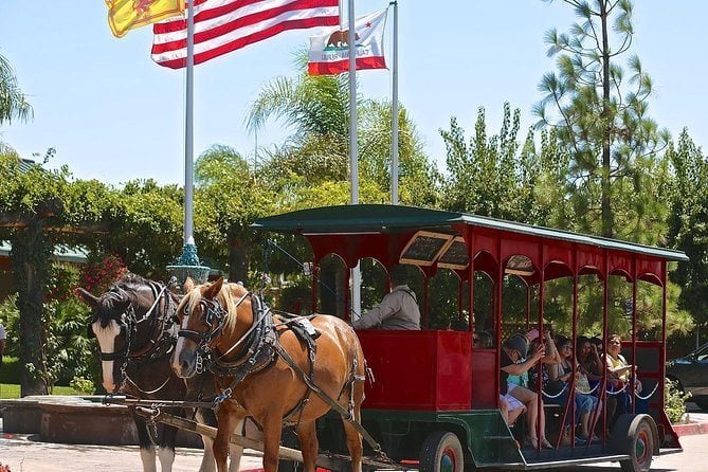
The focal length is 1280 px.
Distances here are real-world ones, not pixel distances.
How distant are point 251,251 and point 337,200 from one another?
4248mm

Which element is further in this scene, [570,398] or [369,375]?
[570,398]

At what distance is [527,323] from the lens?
50.6 ft

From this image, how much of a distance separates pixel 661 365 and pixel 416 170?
17.8 metres

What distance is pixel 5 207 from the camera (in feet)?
65.2

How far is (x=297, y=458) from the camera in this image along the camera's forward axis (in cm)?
1116

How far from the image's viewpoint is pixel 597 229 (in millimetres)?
22250

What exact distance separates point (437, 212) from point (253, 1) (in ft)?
30.6

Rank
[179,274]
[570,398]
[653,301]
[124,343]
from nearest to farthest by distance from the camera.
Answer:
1. [124,343]
2. [570,398]
3. [179,274]
4. [653,301]

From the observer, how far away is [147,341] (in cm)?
1104

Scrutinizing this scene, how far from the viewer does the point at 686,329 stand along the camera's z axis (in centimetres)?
2762

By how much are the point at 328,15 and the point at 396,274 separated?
337 inches

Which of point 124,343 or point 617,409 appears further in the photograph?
point 617,409

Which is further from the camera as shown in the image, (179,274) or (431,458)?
(179,274)

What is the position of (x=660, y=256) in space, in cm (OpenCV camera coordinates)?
(373, 25, 1552)

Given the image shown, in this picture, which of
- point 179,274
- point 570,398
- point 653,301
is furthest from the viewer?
point 653,301

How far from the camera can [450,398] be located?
38.6ft

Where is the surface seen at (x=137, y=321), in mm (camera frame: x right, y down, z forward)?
(-1874, 736, 11039)

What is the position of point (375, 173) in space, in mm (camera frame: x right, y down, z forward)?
(559, -1663, 33750)

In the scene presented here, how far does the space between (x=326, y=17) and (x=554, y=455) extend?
29.4 ft

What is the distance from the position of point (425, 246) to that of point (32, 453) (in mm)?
5223

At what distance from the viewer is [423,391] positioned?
38.0ft

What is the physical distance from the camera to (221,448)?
1002cm
